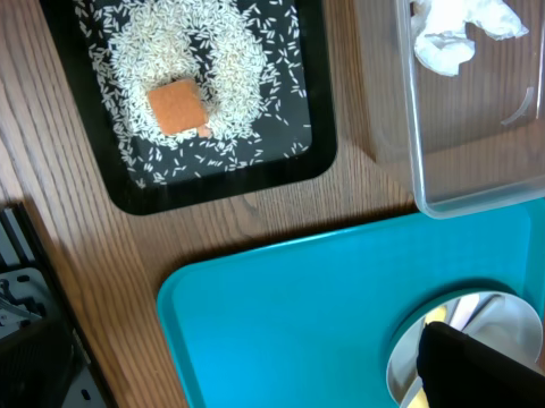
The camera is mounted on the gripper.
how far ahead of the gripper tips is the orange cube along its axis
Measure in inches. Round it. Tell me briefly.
Roughly 9 inches ahead of the tips.
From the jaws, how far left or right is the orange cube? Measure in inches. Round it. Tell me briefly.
Roughly 2 inches left.
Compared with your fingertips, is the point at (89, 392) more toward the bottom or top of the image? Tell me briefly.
The point at (89, 392) is closer to the bottom edge than the fingertips.
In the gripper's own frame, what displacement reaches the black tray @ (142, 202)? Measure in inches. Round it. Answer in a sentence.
You'd move 4 inches left, 3 inches down and 9 inches forward.
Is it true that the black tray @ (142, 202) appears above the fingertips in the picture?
Yes.
